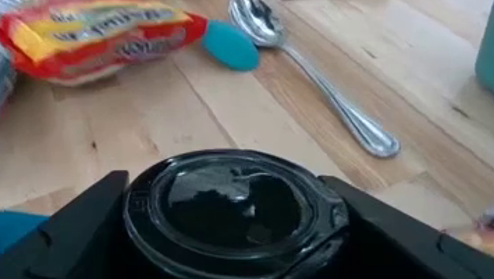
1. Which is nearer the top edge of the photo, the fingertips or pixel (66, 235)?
The fingertips are nearer the top of the photo than pixel (66, 235).
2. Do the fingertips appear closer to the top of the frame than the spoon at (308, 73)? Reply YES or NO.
NO.
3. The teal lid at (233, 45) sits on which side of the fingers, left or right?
For the teal lid at (233, 45), it's right.
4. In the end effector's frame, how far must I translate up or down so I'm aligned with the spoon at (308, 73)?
Shift 2.9 centimetres down.
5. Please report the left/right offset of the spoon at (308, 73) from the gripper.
7.8 centimetres right.
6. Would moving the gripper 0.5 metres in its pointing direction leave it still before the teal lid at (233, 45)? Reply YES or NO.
NO.
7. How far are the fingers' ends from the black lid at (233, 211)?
About 2.3 centimetres straight-line.
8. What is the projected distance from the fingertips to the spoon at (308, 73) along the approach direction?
Roughly 21.6 centimetres.
